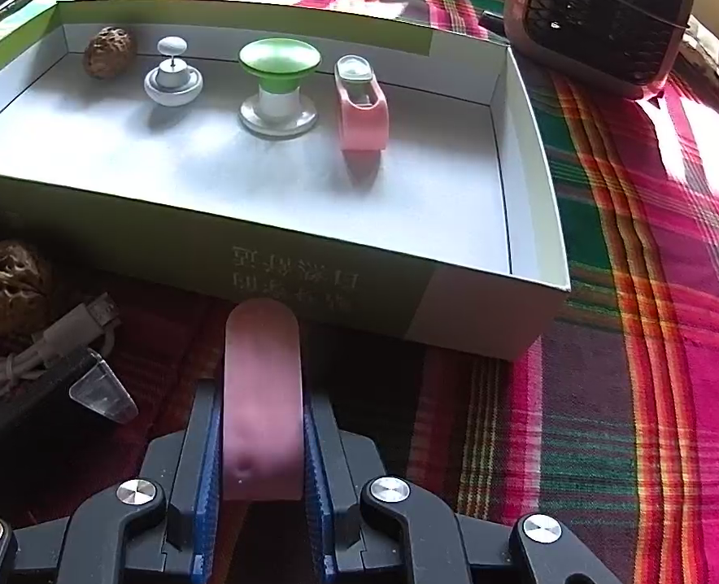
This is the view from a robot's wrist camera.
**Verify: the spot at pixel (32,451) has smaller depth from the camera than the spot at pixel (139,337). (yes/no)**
yes

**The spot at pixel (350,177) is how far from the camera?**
0.19 m

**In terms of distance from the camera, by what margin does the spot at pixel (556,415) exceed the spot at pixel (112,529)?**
0.08 m

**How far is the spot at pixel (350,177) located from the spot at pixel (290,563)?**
0.14 m

